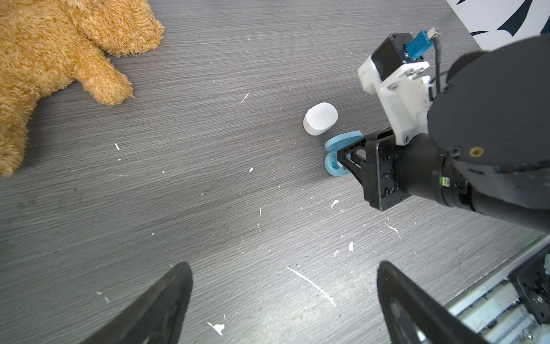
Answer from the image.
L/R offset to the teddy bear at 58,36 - Left 258 millimetres.
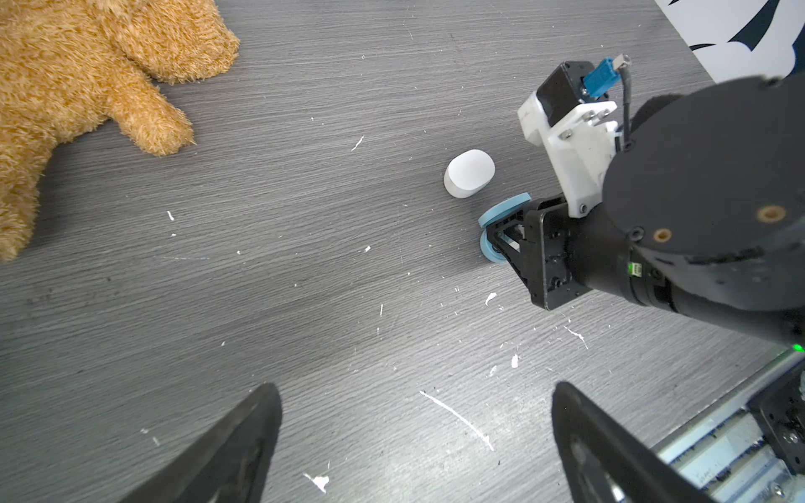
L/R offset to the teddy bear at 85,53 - Left 258 millimetres.
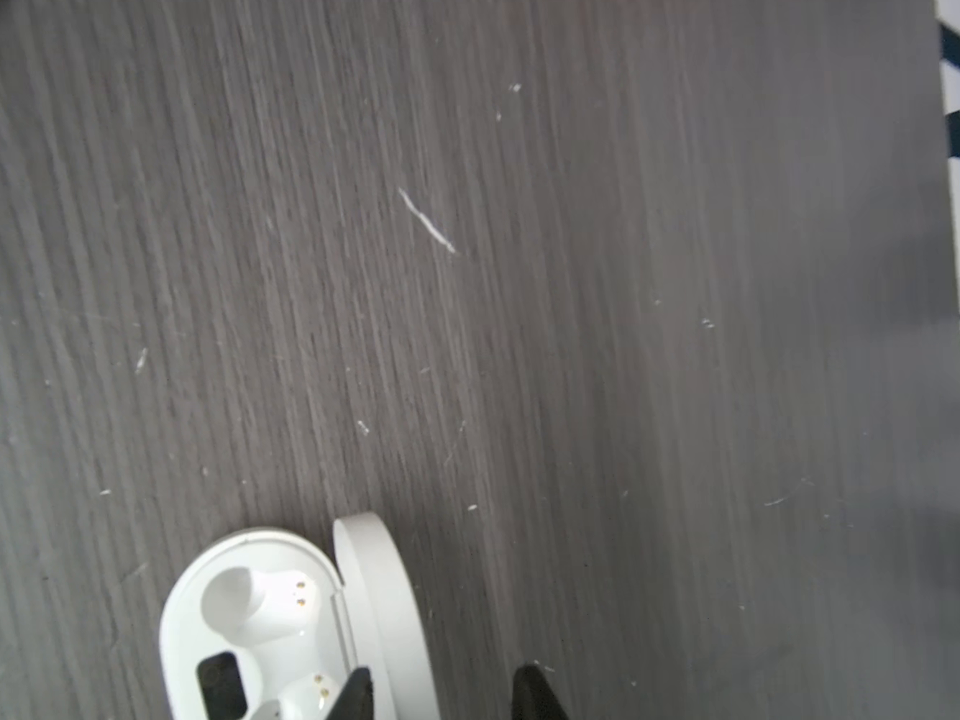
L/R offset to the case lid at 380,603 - Left 12 millimetres.
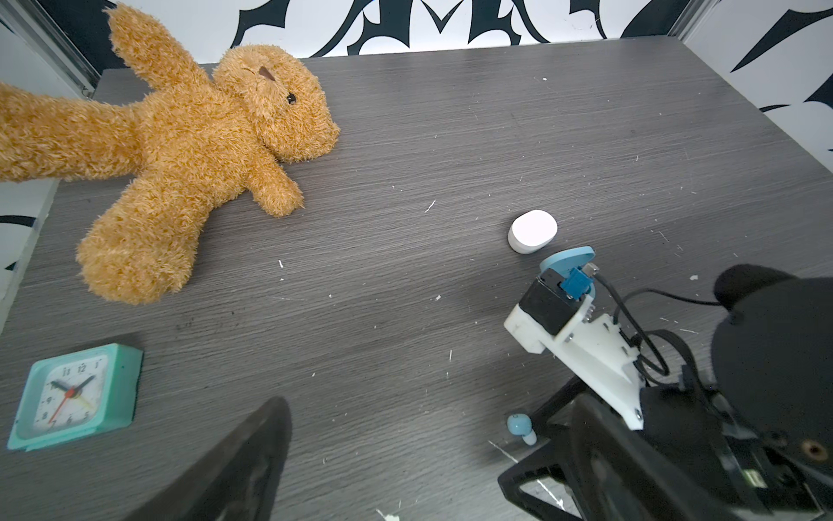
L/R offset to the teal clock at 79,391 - Left 273 millimetres.
